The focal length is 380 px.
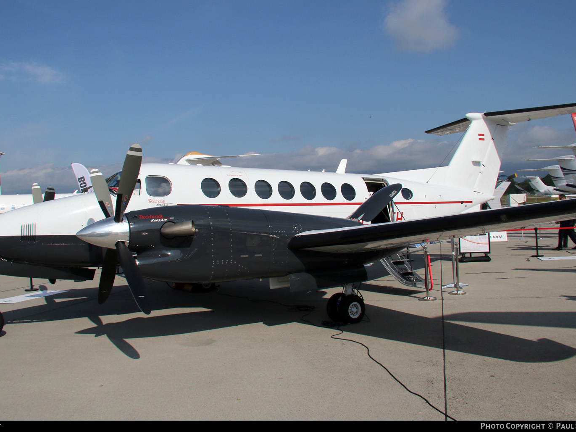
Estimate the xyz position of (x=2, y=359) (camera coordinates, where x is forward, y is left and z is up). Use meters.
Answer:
(4.83, 3.68, -1.85)

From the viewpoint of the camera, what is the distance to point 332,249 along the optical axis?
6.07 meters

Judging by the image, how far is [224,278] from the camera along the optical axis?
5.53 metres

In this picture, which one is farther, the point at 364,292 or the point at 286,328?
the point at 364,292

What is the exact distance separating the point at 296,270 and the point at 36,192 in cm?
636

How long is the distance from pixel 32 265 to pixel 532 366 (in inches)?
286

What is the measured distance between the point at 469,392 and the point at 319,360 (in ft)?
5.51

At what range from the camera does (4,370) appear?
14.7ft

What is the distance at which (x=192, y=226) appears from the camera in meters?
5.21

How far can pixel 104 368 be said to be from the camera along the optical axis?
4.54m

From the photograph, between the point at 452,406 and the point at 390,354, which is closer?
the point at 452,406

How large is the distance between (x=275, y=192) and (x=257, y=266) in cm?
340

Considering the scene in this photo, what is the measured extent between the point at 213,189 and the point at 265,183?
4.43 ft

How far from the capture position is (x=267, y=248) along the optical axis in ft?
19.0

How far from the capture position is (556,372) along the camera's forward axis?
4.34 metres

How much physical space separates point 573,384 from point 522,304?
3.84m

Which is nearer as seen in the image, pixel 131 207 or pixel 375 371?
pixel 375 371

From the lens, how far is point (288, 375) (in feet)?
14.2

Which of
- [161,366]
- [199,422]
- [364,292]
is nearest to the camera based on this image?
[199,422]

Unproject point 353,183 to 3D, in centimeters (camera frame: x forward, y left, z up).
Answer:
(1057, -179, 89)

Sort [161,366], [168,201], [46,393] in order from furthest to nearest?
[168,201] > [161,366] > [46,393]

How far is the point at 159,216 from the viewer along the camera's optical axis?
535 centimetres

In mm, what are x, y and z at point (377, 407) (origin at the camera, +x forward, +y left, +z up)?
(3565, -823, -1766)
